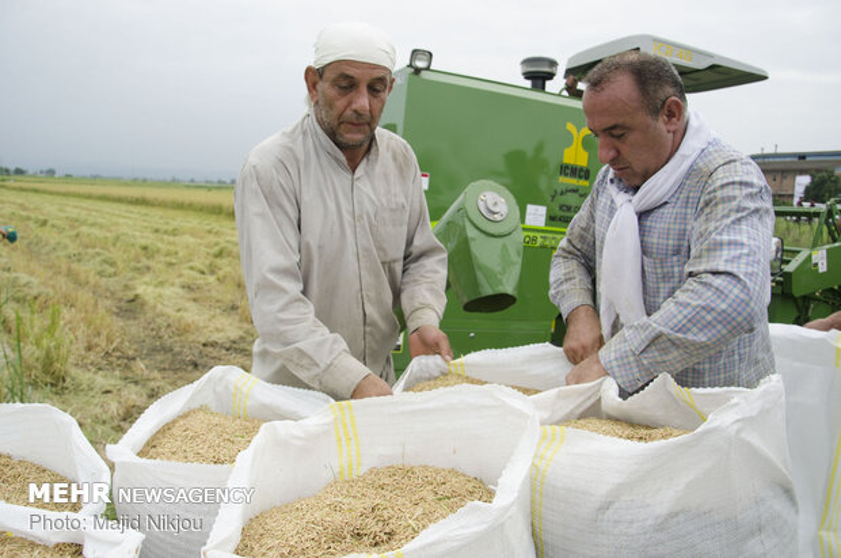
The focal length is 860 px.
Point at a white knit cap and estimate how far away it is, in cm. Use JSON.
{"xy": [353, 45], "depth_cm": 183.6}
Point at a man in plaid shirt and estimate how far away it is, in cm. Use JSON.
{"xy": [663, 242], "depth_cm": 182.3}
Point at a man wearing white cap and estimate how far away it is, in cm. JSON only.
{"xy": [338, 232], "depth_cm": 196.0}
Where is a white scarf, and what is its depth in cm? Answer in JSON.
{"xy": [626, 231], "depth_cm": 183.1}
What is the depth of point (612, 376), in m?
1.734
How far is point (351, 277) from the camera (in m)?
1.995
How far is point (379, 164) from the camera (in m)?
2.054
